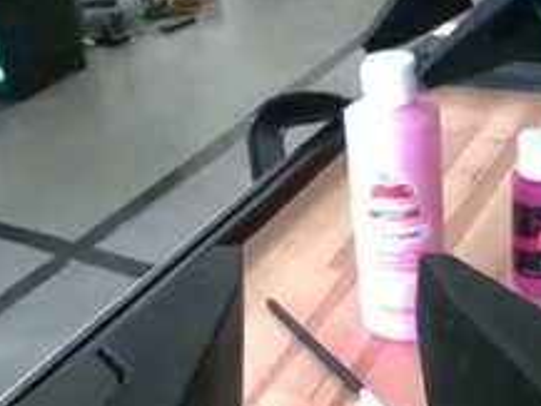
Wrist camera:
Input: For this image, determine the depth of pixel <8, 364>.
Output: 1.88 m
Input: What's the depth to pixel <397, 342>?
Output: 0.47 m
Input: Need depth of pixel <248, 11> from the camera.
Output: 4.25 m
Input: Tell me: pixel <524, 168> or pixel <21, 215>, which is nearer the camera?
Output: pixel <524, 168>
